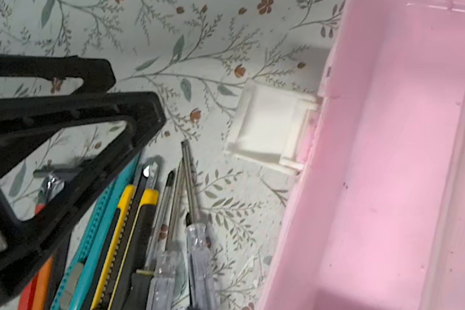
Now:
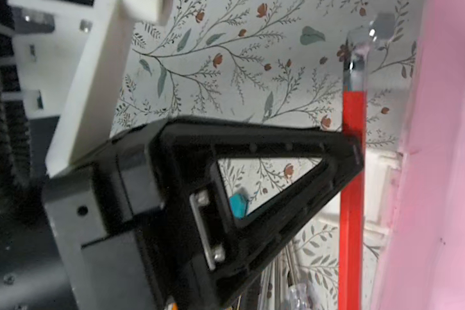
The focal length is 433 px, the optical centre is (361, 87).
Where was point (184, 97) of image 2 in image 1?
[76, 30]
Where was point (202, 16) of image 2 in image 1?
out of view
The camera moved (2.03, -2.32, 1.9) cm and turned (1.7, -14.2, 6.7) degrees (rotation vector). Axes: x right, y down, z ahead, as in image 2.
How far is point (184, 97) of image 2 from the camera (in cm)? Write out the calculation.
In image 1: (76, 30)
Lens distortion: small
Without the rotation = (76, 30) rotated by (-1.7, 14.2, -6.7) degrees = (208, 73)
Shift in x = 208 - 184 = 24 px
Pixels from centre = 208 - 361 = -153 px
Depth = (focal length * move right - pixels from centre * move ahead) / shift = (433 * 2.03 - (-153) * 1.9) / 24 = (878.99 - (-290.7)) / 24 = 1169.69 / 24 = 48.7 cm
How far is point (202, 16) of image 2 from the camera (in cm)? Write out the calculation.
In image 1: out of view, so can't triangulate
Estimated depth ~ 51.7 cm
